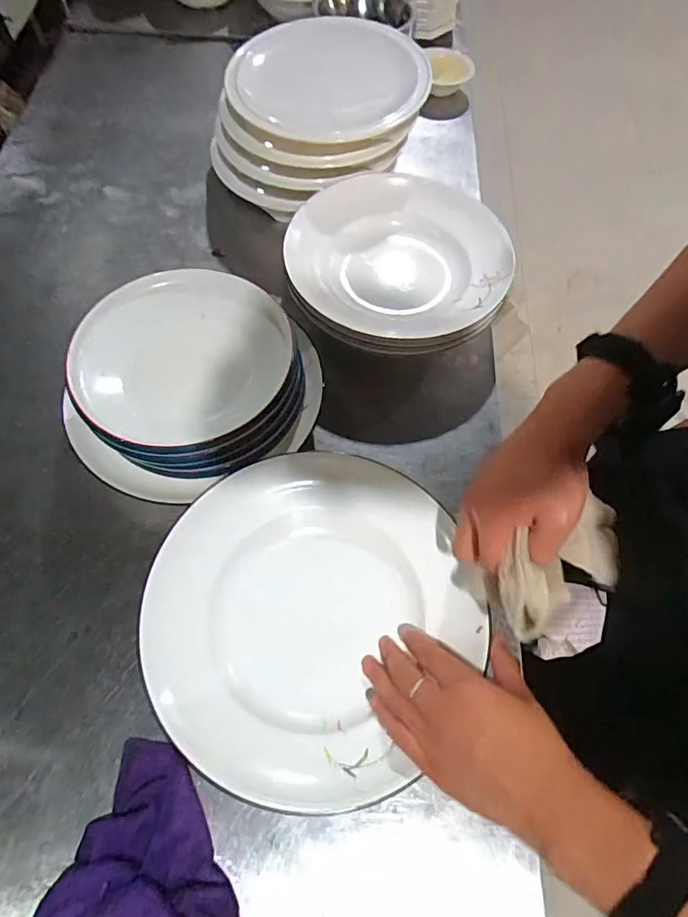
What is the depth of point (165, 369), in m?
0.551
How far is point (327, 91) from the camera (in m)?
0.736
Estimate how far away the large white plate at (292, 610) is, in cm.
47.0
